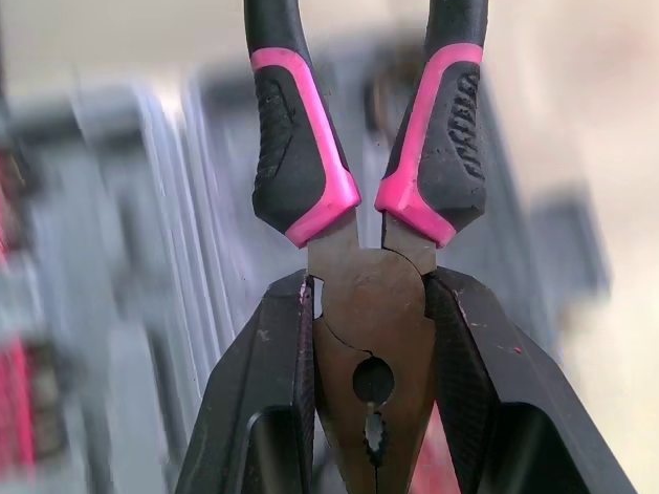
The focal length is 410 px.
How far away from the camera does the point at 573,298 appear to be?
149mm

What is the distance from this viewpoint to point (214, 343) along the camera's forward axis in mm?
152

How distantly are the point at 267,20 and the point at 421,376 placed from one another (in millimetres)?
79

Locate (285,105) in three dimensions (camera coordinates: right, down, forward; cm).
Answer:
(-0.9, -2.9, 8.4)

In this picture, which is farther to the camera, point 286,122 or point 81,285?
point 81,285

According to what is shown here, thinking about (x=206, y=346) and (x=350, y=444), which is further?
(x=206, y=346)

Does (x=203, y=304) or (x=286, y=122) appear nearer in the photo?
(x=286, y=122)

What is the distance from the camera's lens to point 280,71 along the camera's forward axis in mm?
85

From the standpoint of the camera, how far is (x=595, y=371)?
0.550 ft

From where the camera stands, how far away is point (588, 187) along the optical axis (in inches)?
6.99

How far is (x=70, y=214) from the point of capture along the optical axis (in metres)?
0.171

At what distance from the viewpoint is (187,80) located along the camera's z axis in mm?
180

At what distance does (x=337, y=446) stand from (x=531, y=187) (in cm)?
14.4

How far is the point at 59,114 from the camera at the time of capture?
160mm

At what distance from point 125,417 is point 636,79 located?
258mm

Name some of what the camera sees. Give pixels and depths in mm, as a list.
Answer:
- pliers [366,279]: 83 mm

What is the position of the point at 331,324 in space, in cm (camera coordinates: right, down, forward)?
(0.0, 1.6, 8.3)
